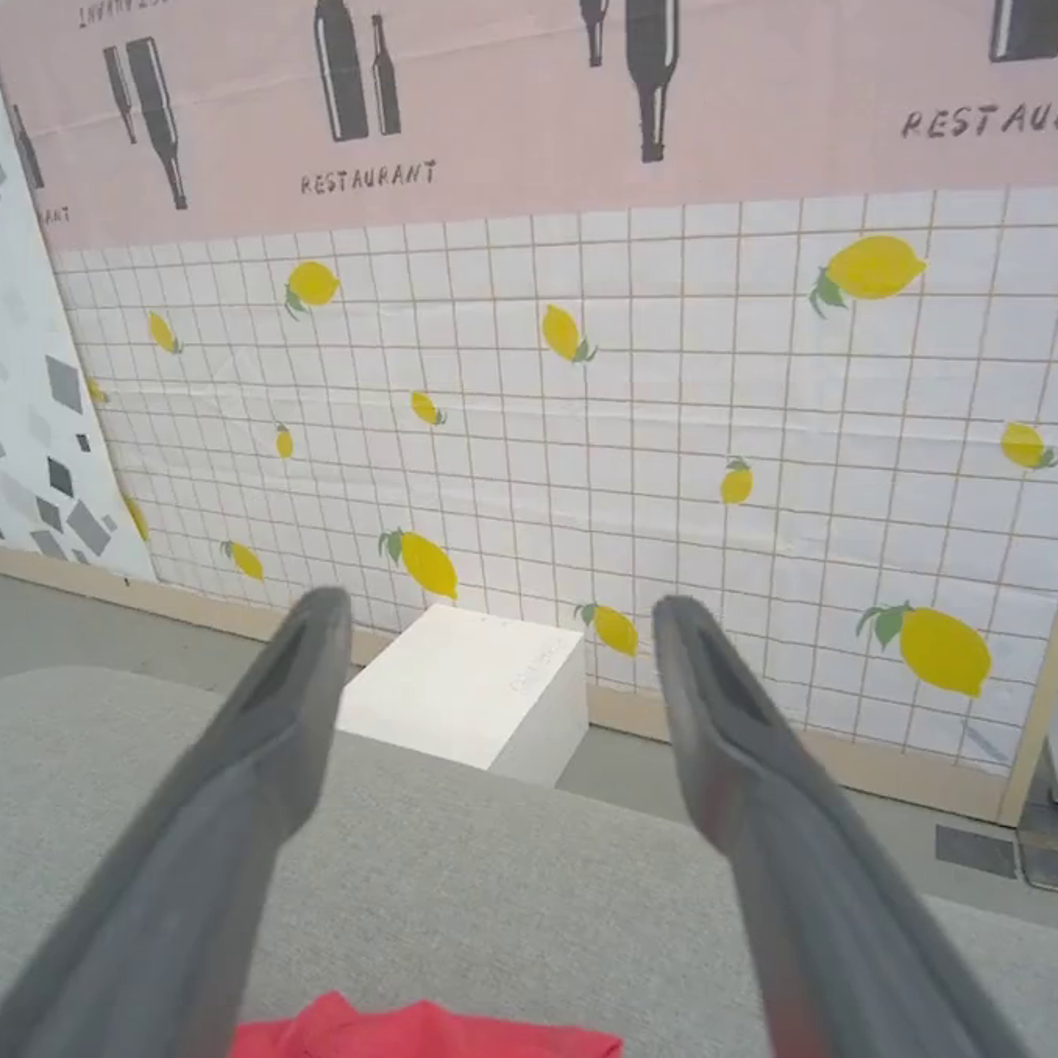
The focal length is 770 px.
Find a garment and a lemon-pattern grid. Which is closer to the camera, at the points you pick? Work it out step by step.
Garment: at (340, 1057), depth ≈ 25.3 cm
Lemon-pattern grid: at (590, 414), depth ≈ 80.4 cm
Depths: 25.3 < 80.4
Answer: garment
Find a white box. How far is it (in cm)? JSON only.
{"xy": [472, 690], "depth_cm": 84.6}
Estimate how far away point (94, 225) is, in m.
1.012
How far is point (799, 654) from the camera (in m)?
0.806
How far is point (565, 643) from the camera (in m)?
0.911
